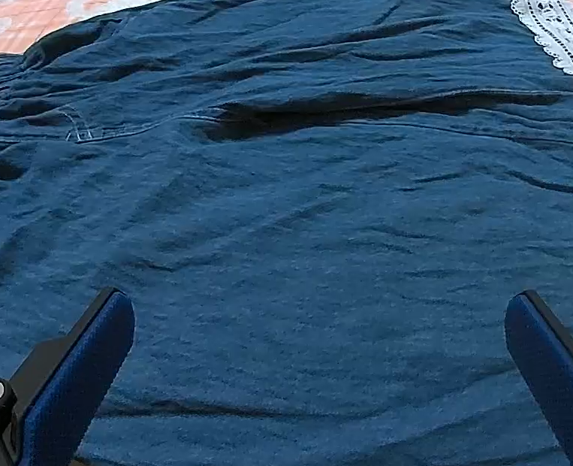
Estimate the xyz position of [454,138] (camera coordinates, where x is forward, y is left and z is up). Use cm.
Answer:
(23.0, -8.9, 4.9)

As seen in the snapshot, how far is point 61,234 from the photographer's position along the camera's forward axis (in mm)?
217

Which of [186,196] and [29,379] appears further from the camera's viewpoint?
[186,196]

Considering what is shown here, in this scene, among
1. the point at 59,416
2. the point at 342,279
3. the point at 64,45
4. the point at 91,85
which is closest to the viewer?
the point at 59,416

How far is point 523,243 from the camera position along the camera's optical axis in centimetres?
18.4

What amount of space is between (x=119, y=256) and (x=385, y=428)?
0.447ft

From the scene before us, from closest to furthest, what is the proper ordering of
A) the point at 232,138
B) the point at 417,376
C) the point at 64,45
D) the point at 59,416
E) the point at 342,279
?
the point at 59,416 → the point at 417,376 → the point at 342,279 → the point at 232,138 → the point at 64,45

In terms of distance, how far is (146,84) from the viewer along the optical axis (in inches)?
10.96

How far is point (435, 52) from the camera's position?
0.943 feet

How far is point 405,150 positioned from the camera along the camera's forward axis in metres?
0.228

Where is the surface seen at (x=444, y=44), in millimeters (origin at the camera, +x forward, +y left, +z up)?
(295, -113, 132)

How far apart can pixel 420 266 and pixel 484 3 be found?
11.10 inches

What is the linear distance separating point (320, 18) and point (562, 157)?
0.216 meters

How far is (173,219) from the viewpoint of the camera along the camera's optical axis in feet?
0.700

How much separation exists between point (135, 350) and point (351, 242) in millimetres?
104

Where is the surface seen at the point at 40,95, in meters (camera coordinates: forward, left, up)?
(0.286, 0.178, 0.092)

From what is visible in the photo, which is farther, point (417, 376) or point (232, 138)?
point (232, 138)

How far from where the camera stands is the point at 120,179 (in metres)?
0.231

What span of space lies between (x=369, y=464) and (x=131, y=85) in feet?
0.875

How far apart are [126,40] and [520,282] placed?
30.7 centimetres

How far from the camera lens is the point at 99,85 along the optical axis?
0.962 feet

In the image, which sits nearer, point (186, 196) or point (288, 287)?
point (288, 287)

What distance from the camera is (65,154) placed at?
25.1 cm
